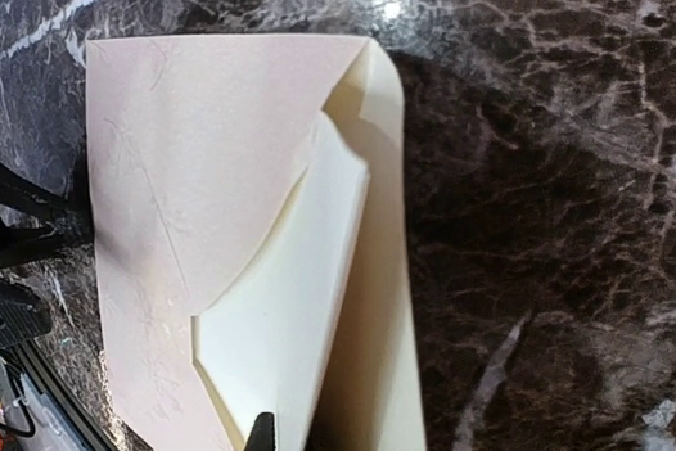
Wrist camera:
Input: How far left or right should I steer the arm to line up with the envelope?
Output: left 0.006 metres
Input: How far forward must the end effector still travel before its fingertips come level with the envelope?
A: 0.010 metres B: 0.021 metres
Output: B
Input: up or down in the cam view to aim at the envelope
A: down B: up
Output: B
